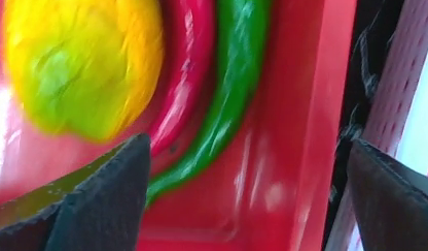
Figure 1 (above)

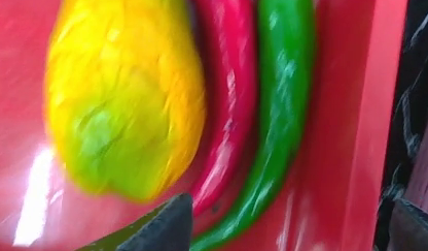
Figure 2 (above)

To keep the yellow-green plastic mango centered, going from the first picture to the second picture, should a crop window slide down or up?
down
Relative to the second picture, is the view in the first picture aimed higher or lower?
lower
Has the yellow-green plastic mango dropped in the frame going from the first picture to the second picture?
yes
